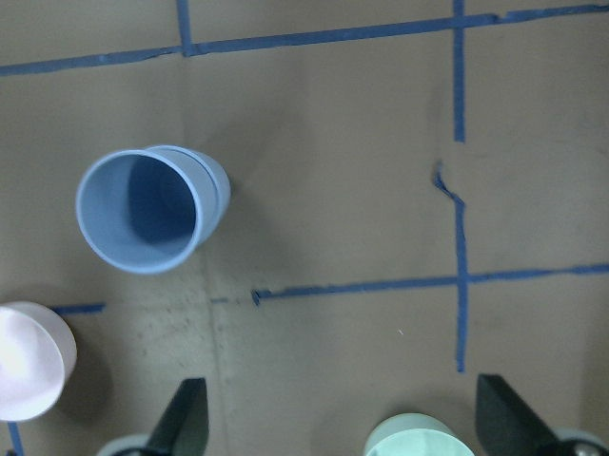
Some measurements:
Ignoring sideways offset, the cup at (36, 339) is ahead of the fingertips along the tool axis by 11.2 inches.
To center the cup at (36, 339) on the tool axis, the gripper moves 11.4 inches left and 3.3 inches down.
